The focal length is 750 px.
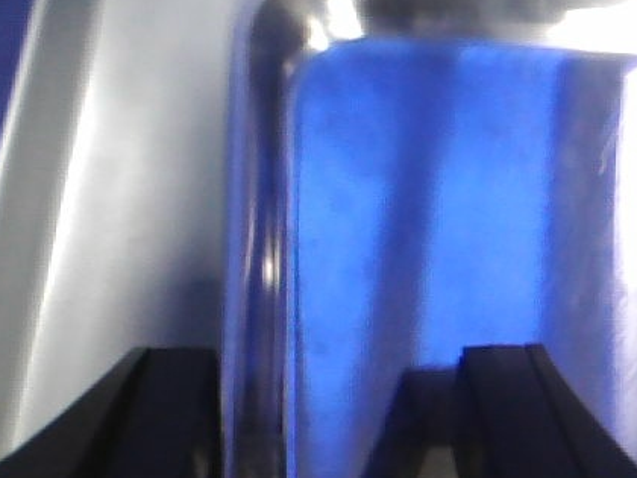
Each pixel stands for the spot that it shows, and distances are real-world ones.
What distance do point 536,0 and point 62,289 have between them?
119 millimetres

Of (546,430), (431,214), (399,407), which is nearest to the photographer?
(546,430)

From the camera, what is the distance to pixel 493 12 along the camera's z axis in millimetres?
161

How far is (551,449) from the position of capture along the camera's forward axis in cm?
8.2

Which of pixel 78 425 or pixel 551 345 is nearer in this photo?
pixel 78 425

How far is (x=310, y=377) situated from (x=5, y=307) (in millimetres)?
61

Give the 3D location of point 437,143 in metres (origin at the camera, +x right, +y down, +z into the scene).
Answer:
(0.026, -0.021, 0.163)

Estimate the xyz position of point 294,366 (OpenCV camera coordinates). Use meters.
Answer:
(-0.004, 0.024, 0.147)

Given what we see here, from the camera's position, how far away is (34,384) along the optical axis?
15.9 centimetres

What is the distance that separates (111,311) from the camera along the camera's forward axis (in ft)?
0.53

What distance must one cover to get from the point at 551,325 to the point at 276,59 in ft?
0.27

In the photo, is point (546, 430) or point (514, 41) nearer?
point (546, 430)

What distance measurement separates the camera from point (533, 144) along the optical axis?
166 millimetres

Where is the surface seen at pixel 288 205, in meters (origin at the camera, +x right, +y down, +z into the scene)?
(-0.006, -0.007, 0.155)

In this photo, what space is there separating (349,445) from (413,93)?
0.07 m

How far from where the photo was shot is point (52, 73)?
0.16 m

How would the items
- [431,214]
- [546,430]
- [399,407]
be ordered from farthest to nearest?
[431,214], [399,407], [546,430]

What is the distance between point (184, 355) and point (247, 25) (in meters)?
0.08

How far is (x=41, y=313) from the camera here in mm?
161

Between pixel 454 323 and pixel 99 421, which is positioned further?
pixel 454 323

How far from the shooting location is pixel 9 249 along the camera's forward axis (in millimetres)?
150

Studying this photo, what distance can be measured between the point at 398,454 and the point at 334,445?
0.065 feet

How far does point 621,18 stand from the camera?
16.3 centimetres
